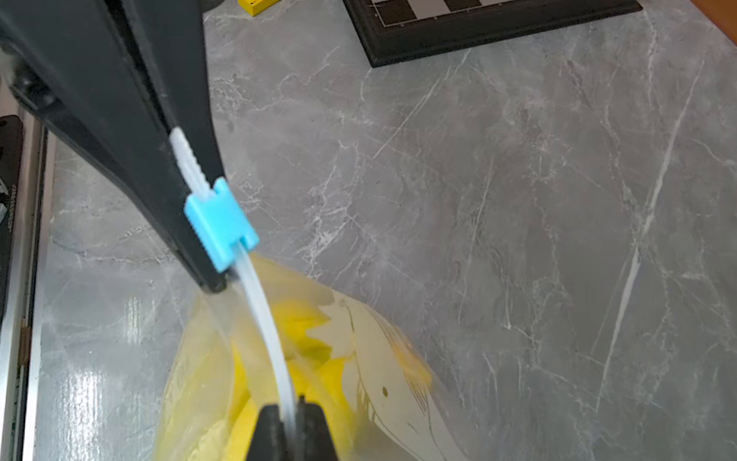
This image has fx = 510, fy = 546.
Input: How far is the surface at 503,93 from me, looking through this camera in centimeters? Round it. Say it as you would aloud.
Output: Fifty-two centimetres
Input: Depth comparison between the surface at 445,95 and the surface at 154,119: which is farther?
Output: The surface at 445,95
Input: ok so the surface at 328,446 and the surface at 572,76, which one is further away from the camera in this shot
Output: The surface at 572,76
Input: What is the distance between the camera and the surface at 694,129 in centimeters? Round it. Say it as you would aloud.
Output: Fifty-two centimetres
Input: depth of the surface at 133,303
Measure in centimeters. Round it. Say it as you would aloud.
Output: Thirty-nine centimetres
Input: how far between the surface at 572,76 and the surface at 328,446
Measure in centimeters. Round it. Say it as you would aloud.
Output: Fifty-three centimetres
